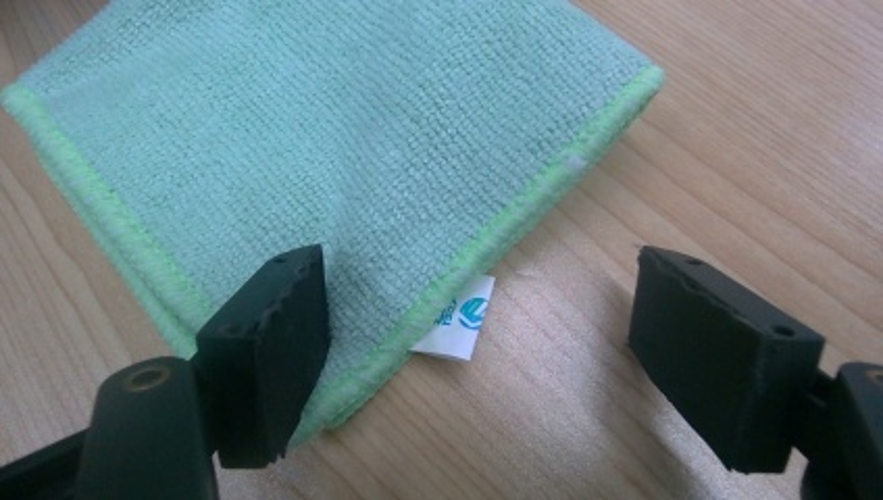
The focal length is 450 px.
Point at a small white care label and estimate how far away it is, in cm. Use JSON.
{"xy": [448, 340], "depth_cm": 10.3}
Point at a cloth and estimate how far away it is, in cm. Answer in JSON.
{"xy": [253, 130], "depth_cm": 10.7}
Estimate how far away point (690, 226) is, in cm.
11.5
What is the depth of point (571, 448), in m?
0.096
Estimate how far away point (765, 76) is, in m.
0.133
